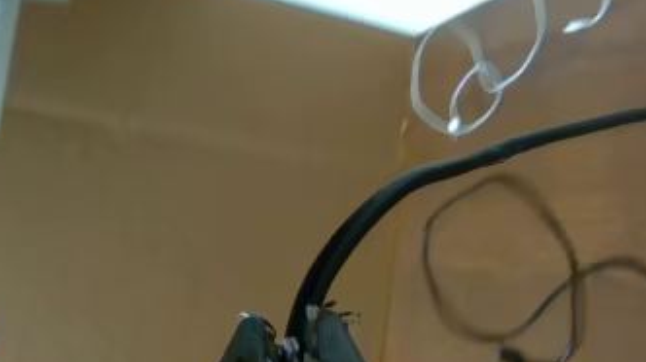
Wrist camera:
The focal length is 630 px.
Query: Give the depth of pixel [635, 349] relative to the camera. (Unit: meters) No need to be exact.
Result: I'd estimate 0.58 m.
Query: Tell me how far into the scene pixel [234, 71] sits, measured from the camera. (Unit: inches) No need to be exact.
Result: I'd say 35 in.
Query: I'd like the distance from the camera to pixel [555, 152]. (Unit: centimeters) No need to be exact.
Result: Somewhere near 70 cm.
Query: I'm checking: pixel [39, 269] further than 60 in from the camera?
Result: No
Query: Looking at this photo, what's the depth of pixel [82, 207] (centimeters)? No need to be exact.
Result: Around 79 cm.
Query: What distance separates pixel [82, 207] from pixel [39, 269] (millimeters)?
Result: About 91 mm apart.
